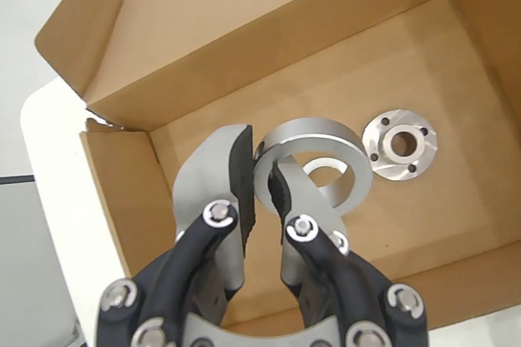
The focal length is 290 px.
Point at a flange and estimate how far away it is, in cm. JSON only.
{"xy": [375, 146], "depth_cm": 22.4}
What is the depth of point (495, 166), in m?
0.208
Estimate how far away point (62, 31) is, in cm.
23.6
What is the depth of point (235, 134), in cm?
9.8
